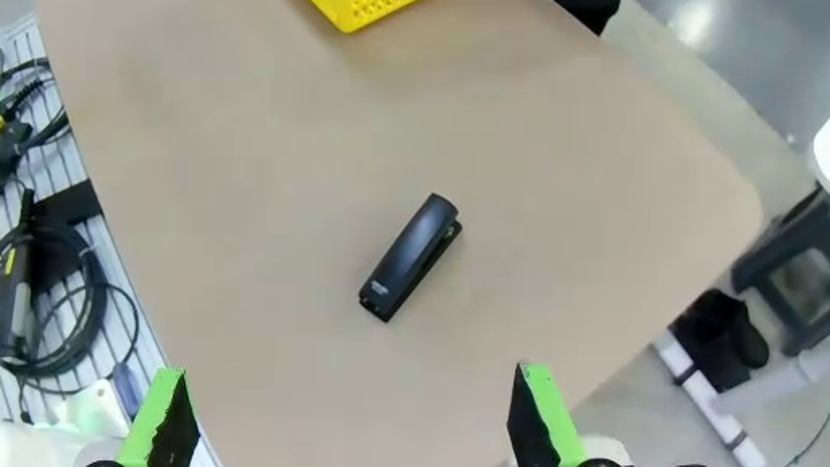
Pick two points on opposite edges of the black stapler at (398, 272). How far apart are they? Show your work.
Actual size ~ 11.8 cm
Edge pixels: (368, 311), (452, 204)
Apparent size = sqrt((452 - 368)**2 + (311 - 204)**2) = 136 px
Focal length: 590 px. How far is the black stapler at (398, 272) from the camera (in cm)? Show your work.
Distance from the camera = focal length * actual size / apparent size = 590 * 11.8 / 136 = 51.2 cm
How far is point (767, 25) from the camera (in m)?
1.79
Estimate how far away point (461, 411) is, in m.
0.47
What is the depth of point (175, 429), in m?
0.12
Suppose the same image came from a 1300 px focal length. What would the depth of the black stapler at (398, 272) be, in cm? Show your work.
Distance from the camera = focal length * actual size / apparent size = 1300 * 11.8 / 136 = 112.8 cm
